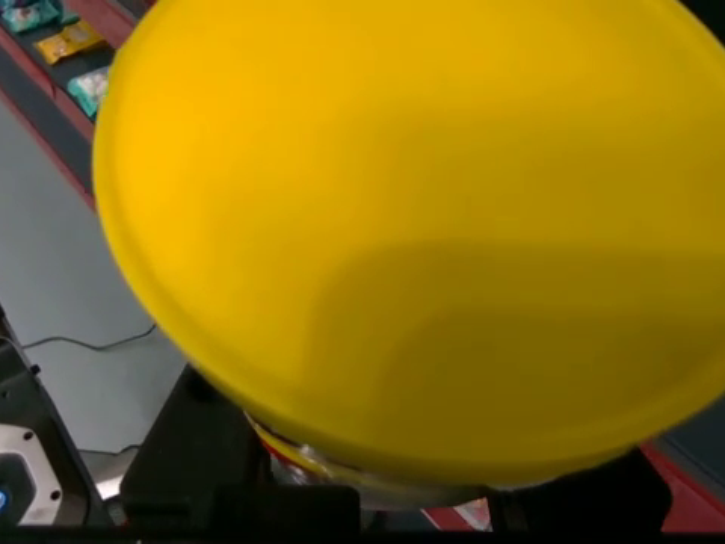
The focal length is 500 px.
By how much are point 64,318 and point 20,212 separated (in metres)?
0.44

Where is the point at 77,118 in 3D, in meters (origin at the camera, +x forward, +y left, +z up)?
(1.045, 0.622, 0.335)

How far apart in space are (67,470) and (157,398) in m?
0.86

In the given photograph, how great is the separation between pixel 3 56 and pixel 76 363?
1256 millimetres

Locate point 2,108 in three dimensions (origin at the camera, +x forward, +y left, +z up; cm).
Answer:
(169.8, 129.6, 59.0)

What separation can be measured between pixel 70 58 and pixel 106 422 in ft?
2.86

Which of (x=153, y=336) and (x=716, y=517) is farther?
(x=153, y=336)

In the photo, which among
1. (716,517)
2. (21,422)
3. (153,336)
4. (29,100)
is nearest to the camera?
(716,517)

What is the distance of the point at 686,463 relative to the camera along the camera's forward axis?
29.2 cm

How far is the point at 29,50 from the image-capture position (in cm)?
114.2

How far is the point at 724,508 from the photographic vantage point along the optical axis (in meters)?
0.28

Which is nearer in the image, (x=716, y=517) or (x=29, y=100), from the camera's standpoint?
(x=716, y=517)

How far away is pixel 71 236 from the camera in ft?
4.73

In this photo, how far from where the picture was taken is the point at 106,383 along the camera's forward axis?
4.023ft

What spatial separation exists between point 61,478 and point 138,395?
2.900 feet

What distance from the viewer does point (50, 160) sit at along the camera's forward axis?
62.27 inches

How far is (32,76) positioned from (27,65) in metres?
0.03

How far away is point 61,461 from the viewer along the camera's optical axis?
402 millimetres

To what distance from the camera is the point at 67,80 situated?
1.08m

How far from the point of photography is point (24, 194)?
1.51m

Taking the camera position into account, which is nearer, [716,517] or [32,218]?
[716,517]

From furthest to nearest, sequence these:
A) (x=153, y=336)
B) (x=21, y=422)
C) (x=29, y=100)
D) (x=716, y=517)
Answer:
(x=29, y=100) → (x=153, y=336) → (x=21, y=422) → (x=716, y=517)

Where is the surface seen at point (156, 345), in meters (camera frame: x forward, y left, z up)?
(1.280, 0.545, -0.195)
